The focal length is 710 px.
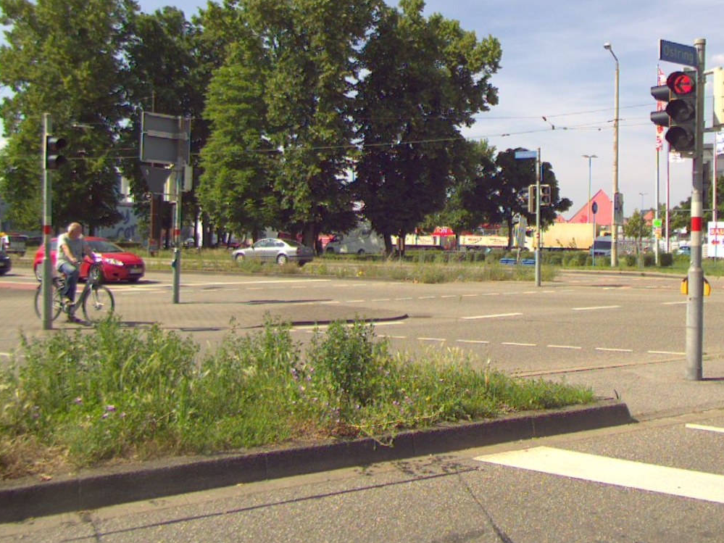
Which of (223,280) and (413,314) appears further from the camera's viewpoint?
(223,280)

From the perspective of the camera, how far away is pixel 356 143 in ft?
172

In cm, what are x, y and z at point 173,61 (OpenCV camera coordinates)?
(-1561, -1682, 5958)

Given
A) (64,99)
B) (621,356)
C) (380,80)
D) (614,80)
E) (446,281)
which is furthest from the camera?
(64,99)

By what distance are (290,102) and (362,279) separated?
27891 mm

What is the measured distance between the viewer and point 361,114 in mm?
52874

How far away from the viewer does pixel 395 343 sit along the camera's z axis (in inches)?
389

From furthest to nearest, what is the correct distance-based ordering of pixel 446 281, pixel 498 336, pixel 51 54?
pixel 51 54 → pixel 446 281 → pixel 498 336

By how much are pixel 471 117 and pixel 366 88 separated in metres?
8.67

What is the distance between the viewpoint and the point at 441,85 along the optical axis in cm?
4839

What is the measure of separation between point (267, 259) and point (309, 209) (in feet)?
57.9

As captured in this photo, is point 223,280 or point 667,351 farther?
point 223,280

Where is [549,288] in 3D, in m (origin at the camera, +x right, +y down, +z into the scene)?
(5.30, 0.45, 19.84)

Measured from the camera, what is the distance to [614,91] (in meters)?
36.0

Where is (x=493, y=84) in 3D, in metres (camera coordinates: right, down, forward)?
(9.92, -13.46, 52.24)

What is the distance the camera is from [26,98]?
5619 centimetres

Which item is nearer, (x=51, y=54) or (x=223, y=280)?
(x=223, y=280)

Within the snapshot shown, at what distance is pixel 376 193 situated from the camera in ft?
169

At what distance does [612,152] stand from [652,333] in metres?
27.5

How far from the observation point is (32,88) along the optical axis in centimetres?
5627

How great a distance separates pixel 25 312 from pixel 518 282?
13605mm

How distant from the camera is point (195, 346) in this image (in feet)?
32.6

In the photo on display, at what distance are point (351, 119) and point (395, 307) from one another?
136ft
